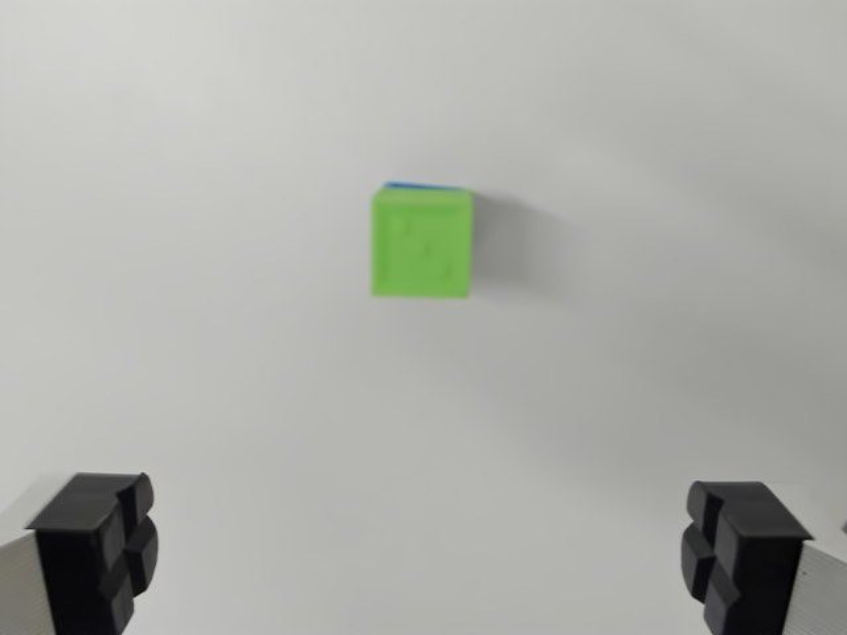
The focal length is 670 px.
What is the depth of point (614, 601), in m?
0.539
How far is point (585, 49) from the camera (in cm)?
43.0
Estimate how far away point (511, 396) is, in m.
0.492
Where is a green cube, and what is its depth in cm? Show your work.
Location: (421, 224)
Endpoints: (373, 240), (472, 242)
Size in pixels = √((472 − 373)² + (242 − 240)²) = 99 px
Real size ≈ 5.3 cm
Distance from the camera = focal length × real size / size in pixels = 670 × 5.3 / 99 = 35.9 cm
